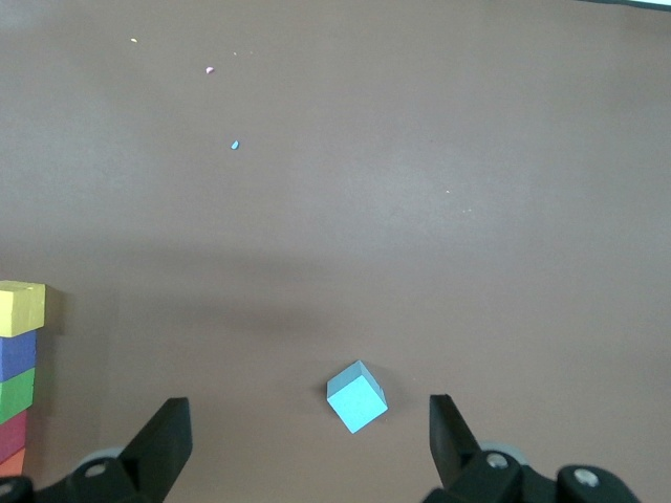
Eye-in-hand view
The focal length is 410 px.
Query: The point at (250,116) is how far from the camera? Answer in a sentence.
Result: The point at (250,116) has a depth from the camera of 0.564 m.
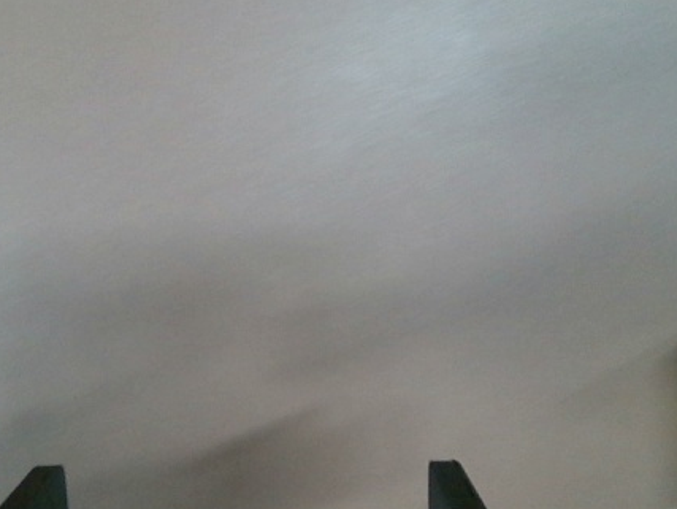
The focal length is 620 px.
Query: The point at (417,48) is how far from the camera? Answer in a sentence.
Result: The point at (417,48) has a depth from the camera of 0.231 m.
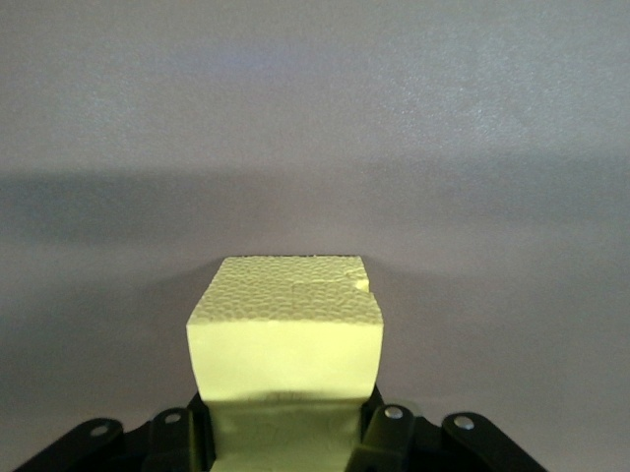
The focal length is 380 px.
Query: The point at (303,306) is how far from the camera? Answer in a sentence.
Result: The point at (303,306) has a depth from the camera of 0.115 m.
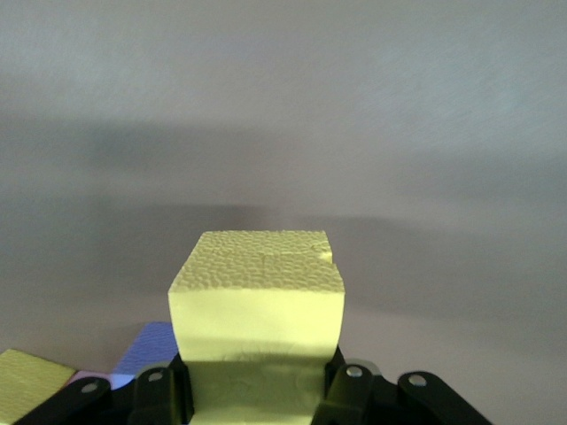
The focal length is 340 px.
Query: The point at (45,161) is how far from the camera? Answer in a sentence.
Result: The point at (45,161) has a depth from the camera of 0.244 m.
